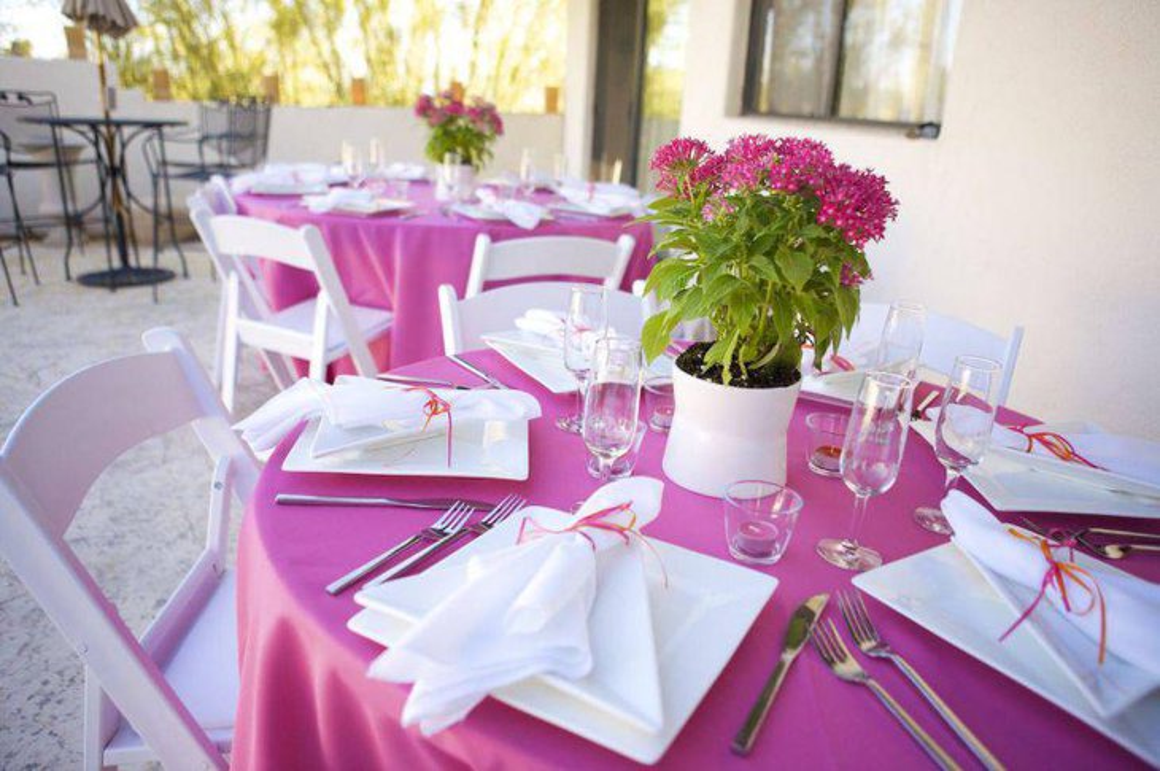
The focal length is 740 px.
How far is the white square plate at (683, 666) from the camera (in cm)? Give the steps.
Edge pixels: (363, 590), (682, 731)
Real size across the line of sight: about 30.9 cm
Size in pixels = sqrt((682 - 363)^2 + (731 - 590)^2) = 349 px
Distance = focal length * real size / size in pixels = 740 * 30.9 / 349 = 65.5 cm
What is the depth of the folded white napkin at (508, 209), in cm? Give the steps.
Edge pixels: (475, 194), (550, 217)
Real size across the line of sight: about 29.2 cm
Size in pixels = sqrt((550 - 475)^2 + (217 - 194)^2) = 78 px
Distance = focal length * real size / size in pixels = 740 * 29.2 / 78 = 277.0 cm
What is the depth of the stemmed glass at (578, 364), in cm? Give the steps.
Edge pixels: (597, 285), (560, 428)
Real size across the line of sight: about 24.1 cm
Size in pixels = sqrt((597 - 560)^2 + (428 - 285)^2) = 148 px
Distance = focal length * real size / size in pixels = 740 * 24.1 / 148 = 120.5 cm
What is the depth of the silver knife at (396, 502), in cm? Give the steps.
Edge pixels: (274, 500), (489, 505)
Real size across the line of sight: about 26.1 cm
Size in pixels = sqrt((489 - 274)^2 + (505 - 500)^2) = 215 px
Distance = focal length * real size / size in pixels = 740 * 26.1 / 215 = 89.8 cm
